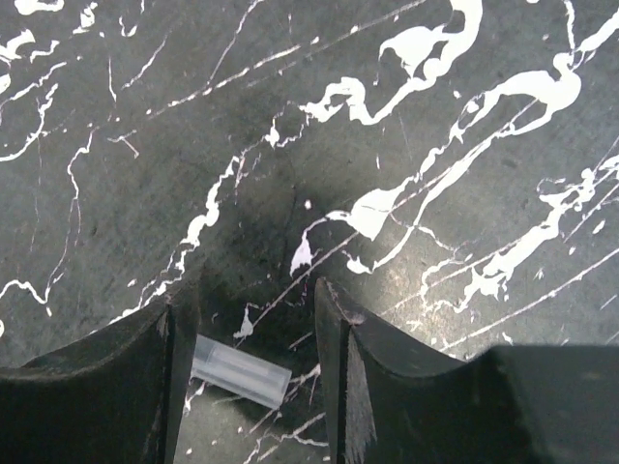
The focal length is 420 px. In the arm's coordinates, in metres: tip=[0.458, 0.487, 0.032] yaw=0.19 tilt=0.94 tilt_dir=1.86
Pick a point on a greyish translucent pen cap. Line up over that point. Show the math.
Greyish translucent pen cap: pixel (235, 371)
Going straight down, the gripper lands at: (258, 284)
Offset right in the picture ≈ -0.008 m
Offset up in the picture ≈ -0.031 m
Picture right, in the arm's axes = (cos(yaw), sin(yaw)) = (cos(0.19), sin(0.19)) = (0.982, 0.189)
Picture up, in the arm's axes = (-sin(yaw), cos(yaw)) = (-0.189, 0.982)
Move = offset right · picture right + offset up · picture up = -0.008 · (0.982, 0.189) + (-0.031) · (-0.189, 0.982) = (-0.002, -0.032) m
New position = tip + move = (0.458, 0.487) + (-0.002, -0.032) = (0.456, 0.455) m
Distance to move = √((-0.002)² + (-0.032)²) = 0.032 m
Lined up already (within 0.02 m)? 0.032 ≥ 0.02, so no
